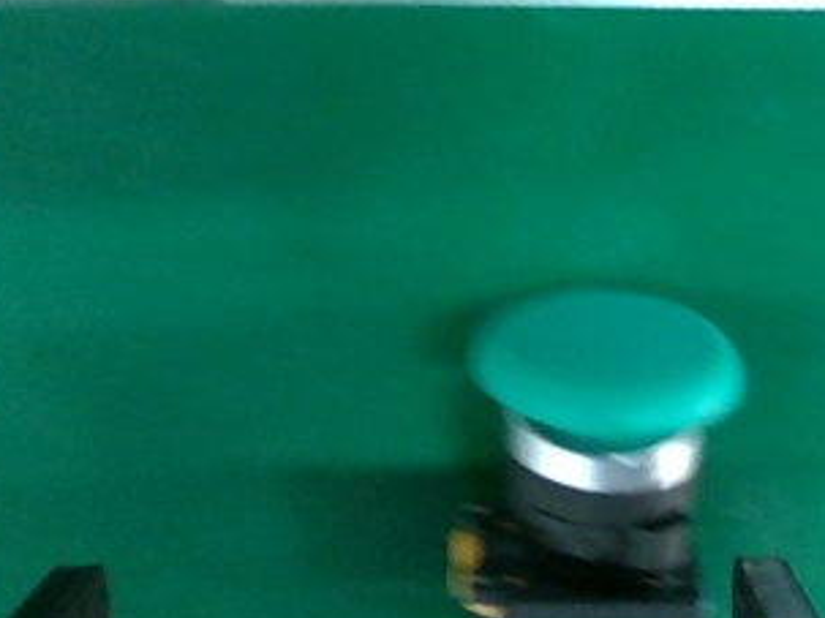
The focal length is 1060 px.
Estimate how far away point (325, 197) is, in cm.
16.5
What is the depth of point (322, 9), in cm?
15.7
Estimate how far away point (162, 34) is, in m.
0.158
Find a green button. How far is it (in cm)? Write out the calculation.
Position in the image: (613, 371)
Edges: (472, 370), (741, 370)
Apparent size = 741 - 472 = 269 px
Physical size ≈ 4.2 cm
Distance = focal length · physical size / apparent size = 1060 · 4.2 / 269 = 16.6 cm
